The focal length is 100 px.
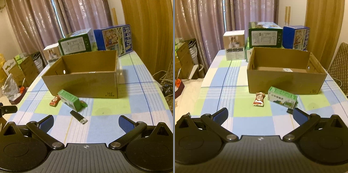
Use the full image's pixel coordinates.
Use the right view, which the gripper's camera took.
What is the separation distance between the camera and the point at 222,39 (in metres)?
1.420

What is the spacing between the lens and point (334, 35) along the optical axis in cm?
76.1

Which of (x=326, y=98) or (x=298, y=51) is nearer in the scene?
(x=326, y=98)

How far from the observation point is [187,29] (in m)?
1.146

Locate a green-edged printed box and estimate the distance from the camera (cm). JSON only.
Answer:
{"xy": [265, 35], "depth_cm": 52.9}

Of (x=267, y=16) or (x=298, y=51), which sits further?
(x=267, y=16)

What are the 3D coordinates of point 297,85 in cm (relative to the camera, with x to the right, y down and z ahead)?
(15.2, -0.4, 40.4)

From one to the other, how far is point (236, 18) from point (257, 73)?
1.370m

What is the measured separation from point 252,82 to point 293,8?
970 millimetres

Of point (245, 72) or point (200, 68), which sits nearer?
point (245, 72)

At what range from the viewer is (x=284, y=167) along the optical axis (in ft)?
0.119

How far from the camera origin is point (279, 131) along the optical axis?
321 mm

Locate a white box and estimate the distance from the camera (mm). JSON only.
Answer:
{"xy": [234, 45], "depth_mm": 581}

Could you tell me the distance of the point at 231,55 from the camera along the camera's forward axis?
62.8 centimetres

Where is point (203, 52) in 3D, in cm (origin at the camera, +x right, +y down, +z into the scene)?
(-101.4, -59.4, 143.6)

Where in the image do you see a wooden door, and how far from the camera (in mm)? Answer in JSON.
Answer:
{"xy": [323, 26], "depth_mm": 693}

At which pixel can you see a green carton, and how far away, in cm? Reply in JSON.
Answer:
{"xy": [282, 97], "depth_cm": 37.4}

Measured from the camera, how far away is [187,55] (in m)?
1.014

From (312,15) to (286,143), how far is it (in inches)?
38.33

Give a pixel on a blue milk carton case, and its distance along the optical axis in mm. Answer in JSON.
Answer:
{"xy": [295, 36], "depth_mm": 571}

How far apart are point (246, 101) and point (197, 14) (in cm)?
160.6

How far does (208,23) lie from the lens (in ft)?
3.856

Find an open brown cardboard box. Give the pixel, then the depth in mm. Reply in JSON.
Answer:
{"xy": [284, 82], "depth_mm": 394}
